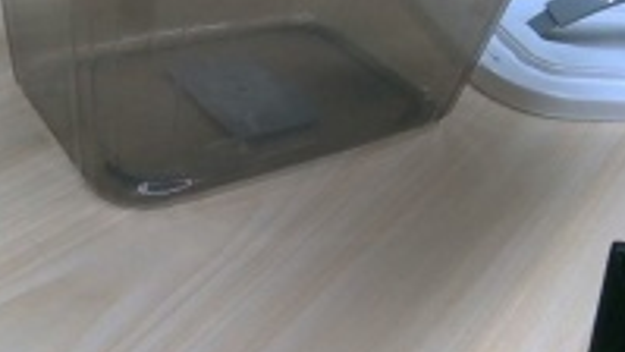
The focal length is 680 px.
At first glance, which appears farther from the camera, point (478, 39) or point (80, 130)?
point (478, 39)

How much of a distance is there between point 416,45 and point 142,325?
0.537 ft

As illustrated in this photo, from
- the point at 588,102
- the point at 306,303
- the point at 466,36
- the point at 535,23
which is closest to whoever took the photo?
the point at 306,303

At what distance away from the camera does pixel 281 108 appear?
27.0 centimetres

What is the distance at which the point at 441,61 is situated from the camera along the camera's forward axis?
0.32 metres

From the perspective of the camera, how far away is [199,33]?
0.730ft

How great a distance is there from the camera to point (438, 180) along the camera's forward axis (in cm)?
31.9

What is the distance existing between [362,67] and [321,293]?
0.10 metres

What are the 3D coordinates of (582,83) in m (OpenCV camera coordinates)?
(0.143, -0.049, 0.395)

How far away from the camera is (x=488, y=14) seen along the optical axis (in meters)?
0.32

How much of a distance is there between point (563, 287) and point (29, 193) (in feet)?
0.69

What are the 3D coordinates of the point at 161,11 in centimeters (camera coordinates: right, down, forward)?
(-4.7, -5.1, 20.9)

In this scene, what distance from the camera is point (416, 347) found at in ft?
0.77

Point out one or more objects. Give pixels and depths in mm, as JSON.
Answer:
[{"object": "bin", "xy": [252, 14], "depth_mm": 231}]

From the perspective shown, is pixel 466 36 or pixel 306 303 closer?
pixel 306 303

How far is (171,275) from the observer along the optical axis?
0.24 m

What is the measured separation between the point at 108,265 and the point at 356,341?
0.297 feet

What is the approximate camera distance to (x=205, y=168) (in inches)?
10.45
